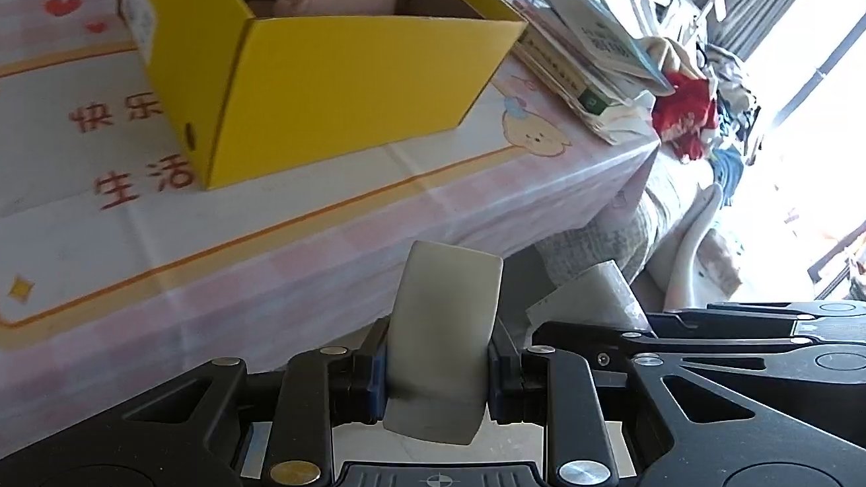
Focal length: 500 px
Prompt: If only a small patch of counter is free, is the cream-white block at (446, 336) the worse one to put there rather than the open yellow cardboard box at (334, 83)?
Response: no

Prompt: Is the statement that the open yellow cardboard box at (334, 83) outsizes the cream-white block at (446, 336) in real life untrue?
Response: no

